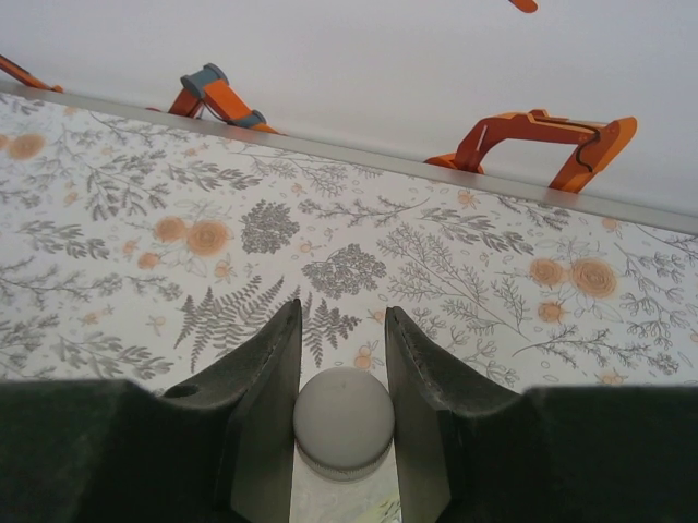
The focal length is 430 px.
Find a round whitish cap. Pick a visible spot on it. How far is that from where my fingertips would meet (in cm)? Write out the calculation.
Where the fingertips would meet: at (346, 315), depth ≈ 14.9 cm
Round whitish cap: at (343, 413), depth ≈ 11.8 cm
Forward = object depth - fingertip depth = 11.8 - 14.9 = -3.1 cm
Right of the fingertips ≈ 0.0 cm
Down from the fingertips ≈ 2.3 cm
Total distance = sqrt(forward^2 + right^2 + down^2) = sqrt((-3.1)^2 + 0.0^2 + 2.3^2) = 3.9 cm
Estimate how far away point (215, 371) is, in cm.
8.8
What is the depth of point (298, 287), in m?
0.387
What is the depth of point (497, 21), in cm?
33.6
